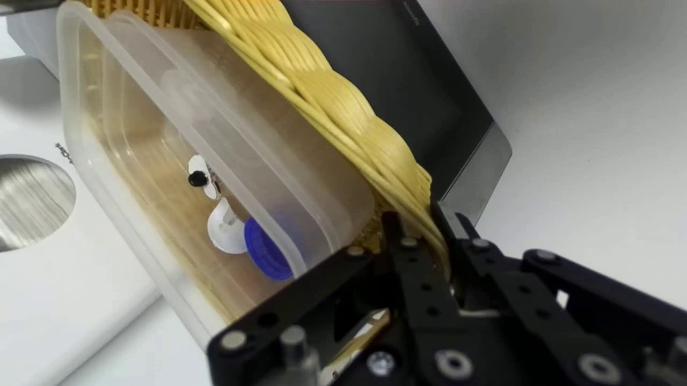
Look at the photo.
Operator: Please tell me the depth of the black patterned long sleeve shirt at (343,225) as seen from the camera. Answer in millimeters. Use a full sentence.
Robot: I can't see the black patterned long sleeve shirt here.
Operator: How far back from the lens is the spot at (315,323)? Answer in millimeters. Use a full sentence.
Robot: In this image, the depth of the spot at (315,323) is roughly 101 millimeters.
Operator: Give the pixel coordinates of the silver-grey microwave.
Robot: (402,91)
